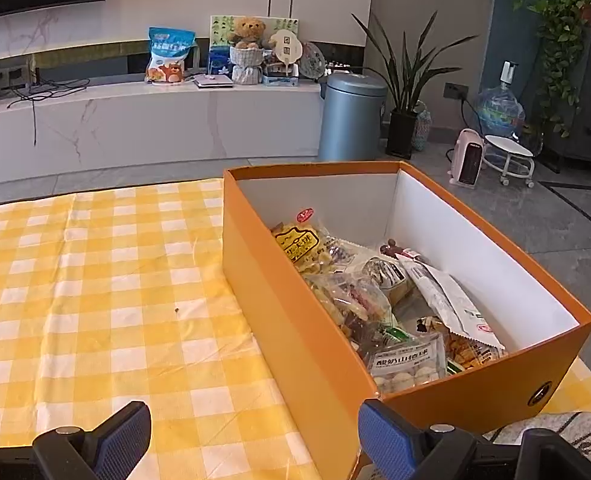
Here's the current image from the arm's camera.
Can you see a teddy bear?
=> Yes
